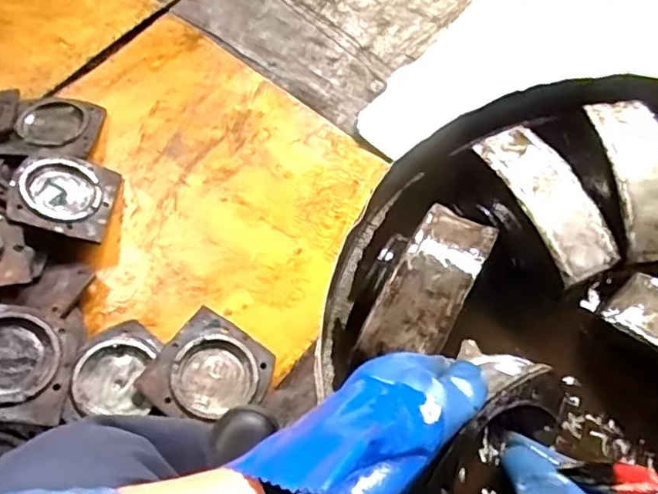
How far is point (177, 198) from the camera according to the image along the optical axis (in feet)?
3.51

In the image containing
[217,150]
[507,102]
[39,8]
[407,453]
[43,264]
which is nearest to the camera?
[407,453]

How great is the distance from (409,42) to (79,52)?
68.9 cm

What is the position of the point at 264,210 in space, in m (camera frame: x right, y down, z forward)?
(-0.109, -0.062, 1.035)

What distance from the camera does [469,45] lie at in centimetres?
119.1

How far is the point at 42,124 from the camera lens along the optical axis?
116.6 cm

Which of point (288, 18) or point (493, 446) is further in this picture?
point (288, 18)

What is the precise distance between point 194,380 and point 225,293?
0.16 metres

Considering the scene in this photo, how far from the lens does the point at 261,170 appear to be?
1.07 meters

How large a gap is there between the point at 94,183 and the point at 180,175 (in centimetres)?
14.9

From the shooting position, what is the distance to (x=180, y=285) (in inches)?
38.77

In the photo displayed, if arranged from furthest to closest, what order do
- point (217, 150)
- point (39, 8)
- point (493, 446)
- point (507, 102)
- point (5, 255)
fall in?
point (39, 8) → point (217, 150) → point (5, 255) → point (507, 102) → point (493, 446)

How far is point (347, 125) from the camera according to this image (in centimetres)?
111.8

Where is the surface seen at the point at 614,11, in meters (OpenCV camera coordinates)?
(0.578, -0.477, 1.242)

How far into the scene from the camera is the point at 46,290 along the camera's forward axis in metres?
0.96

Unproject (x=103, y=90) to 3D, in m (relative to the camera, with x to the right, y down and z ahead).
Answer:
(-0.451, -0.313, 1.217)

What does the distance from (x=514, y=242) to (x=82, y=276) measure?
713mm

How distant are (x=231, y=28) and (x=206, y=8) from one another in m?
0.09

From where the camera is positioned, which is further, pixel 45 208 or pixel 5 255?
pixel 45 208

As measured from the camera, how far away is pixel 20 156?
111.3cm

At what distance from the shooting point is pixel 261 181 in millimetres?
1062

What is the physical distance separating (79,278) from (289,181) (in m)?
0.38
